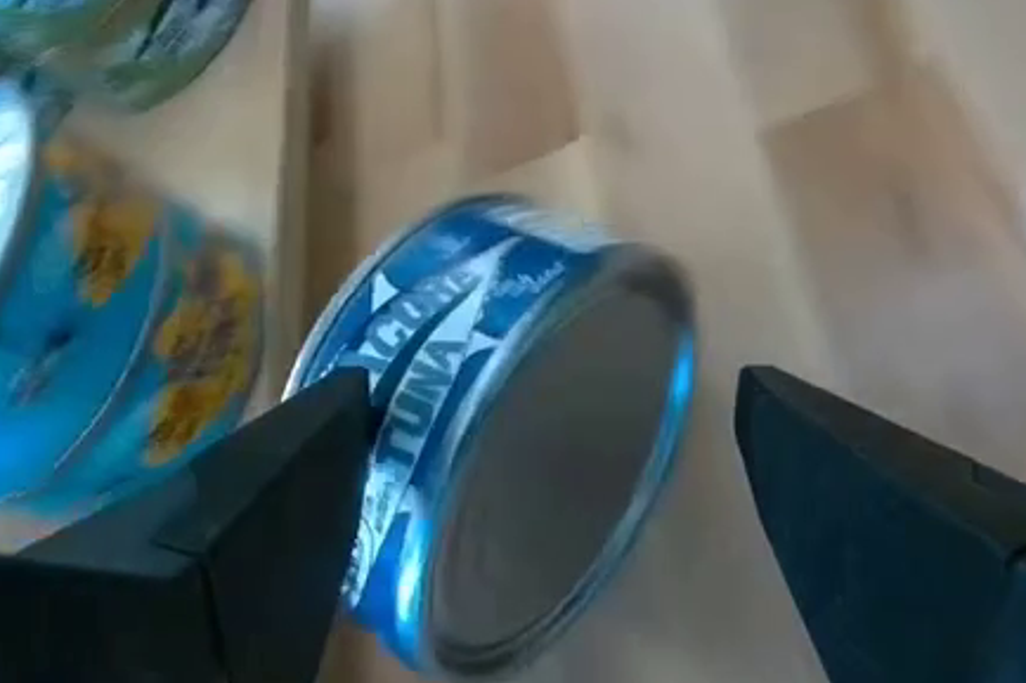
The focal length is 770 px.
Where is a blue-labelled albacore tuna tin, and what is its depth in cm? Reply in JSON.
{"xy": [514, 320], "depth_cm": 11.1}
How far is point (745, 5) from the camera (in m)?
0.21
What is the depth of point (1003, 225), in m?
0.16
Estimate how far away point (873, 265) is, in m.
0.17
